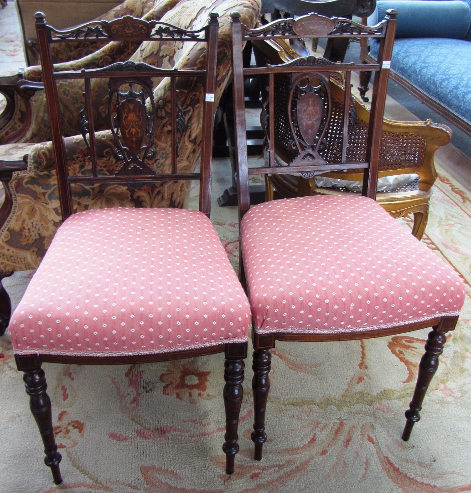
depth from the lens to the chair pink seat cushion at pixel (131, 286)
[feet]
About 4.3 feet
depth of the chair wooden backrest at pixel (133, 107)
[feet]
About 4.9 feet
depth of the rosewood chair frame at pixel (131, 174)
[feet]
About 5.1 feet
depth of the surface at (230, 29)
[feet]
About 5.0 feet
